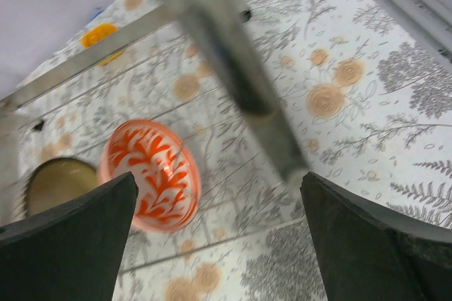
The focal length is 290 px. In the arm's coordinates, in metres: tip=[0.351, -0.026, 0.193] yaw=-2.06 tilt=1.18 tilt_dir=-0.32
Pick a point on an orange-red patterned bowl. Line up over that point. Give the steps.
Orange-red patterned bowl: pixel (146, 151)
Spot straight below the gripper: (284, 201)
Gap right in the picture ≈ -0.109 m
Gap up in the picture ≈ 0.044 m
Picture right, in the arm's axes = (cos(yaw), sin(yaw)) = (cos(-2.06), sin(-2.06)) = (-0.470, -0.883)
Picture up, in the arm's axes = (-sin(yaw), cos(yaw)) = (0.883, -0.470)
Move = gap right × picture right + gap up × picture up = -0.109 × (-0.470, -0.883) + 0.044 × (0.883, -0.470) = (0.090, 0.076) m
Target = tip + move = (0.351, -0.026) + (0.090, 0.076) = (0.441, 0.050) m
Length of the move = √(0.090² + 0.076²) = 0.118 m
Lined up to begin with (within 0.02 m)? 0.118 ≥ 0.02, so no
